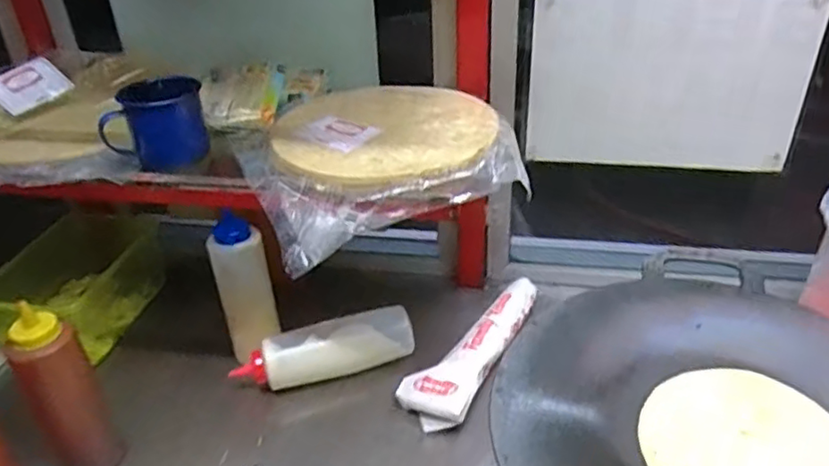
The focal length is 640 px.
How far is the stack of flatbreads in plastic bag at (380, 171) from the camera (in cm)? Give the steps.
Endpoints: (261, 207), (504, 119)
True span ≈ 25.3 cm
Apparent span = sqrt((504 - 261)^2 + (207 - 119)^2) = 258 px
Depth = focal length * true span / apparent span = 640 * 25.3 / 258 = 62.8 cm
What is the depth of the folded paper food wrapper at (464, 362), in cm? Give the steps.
Endpoints: (402, 407), (537, 288)
True span ≈ 21.7 cm
Apparent span = sqrt((537 - 402)^2 + (407 - 288)^2) = 180 px
Depth = focal length * true span / apparent span = 640 * 21.7 / 180 = 77.2 cm
